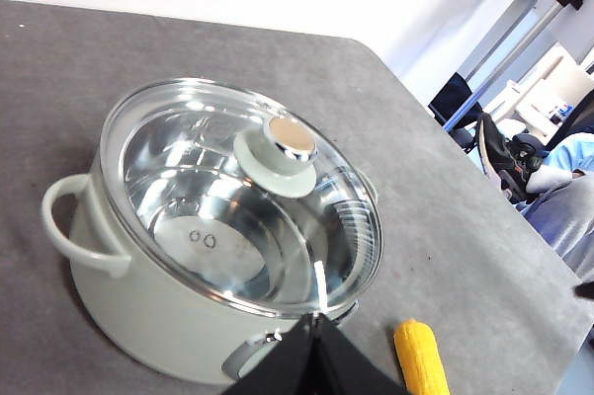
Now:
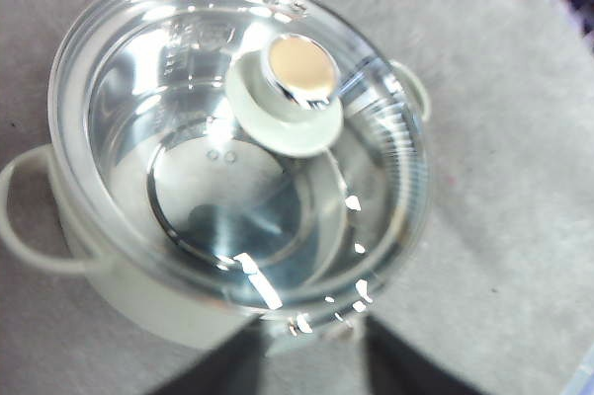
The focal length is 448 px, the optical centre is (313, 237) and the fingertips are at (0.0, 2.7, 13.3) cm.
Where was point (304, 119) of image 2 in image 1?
[290, 171]
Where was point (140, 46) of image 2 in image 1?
[168, 127]
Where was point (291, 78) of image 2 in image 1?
[284, 140]
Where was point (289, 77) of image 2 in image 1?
[283, 140]
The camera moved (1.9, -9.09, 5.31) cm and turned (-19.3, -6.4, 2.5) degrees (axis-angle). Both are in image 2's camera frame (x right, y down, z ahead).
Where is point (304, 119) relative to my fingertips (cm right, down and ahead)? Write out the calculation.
Match in image 1: (290, 171)
Lens distortion: small
Corrected for the turn = (290, 171) rotated by (19.3, 6.4, -2.5) degrees = (334, 2)
Shift in y = 2 - 119 = -117 px
Pixels from centre = 2 - 237 = -235 px
Depth = (focal length * move down - pixels from centre * move ahead) / shift = (448 * (-9.09) - (-235) * 5.31) / (-117) = (-4072.32 - (-1247.85)) / (-117) = -2824.47 / (-117) = 24.1 cm
Right of the camera = (x - centre x) * depth / focal length = (304 - 313) * 24.1 / 448 = -0.5 cm
Down from the camera = (y - centre y) * depth / focal length = (119 - 237) * 24.1 / 448 = -6.3 cm
Offset = (right, down, depth) - fingertips = (-0.5, -6.3, 24.1) - (0.0, 2.7, 13.3) = (-0.5, -9.0, 10.8) cm
If I closed now, would that point be between the fingertips? no
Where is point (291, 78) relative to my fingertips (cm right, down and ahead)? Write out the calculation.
Match in image 1: (284, 140)
Lens distortion: small
Corrected for the turn = (284, 140) rotated by (19.3, 6.4, -2.5) degrees = (326, -37)
Shift in y = -37 - 78 = -115 px
Pixels from centre = -37 - 237 = -274 px
Depth = (focal length * move down - pixels from centre * move ahead) / shift = (448 * (-9.09) - (-274) * 5.31) / (-115) = (-4072.32 - (-1454.94)) / (-115) = -2617.38 / (-115) = 22.8 cm
Right of the camera = (x - centre x) * depth / focal length = (291 - 313) * 22.8 / 448 = -1.1 cm
Down from the camera = (y - centre y) * depth / focal length = (78 - 237) * 22.8 / 448 = -8.1 cm
Offset = (right, down, depth) - fingertips = (-1.1, -8.1, 22.8) - (0.0, 2.7, 13.3) = (-1.1, -10.8, 9.5) cm
If I closed now, would that point be between the fingertips? no
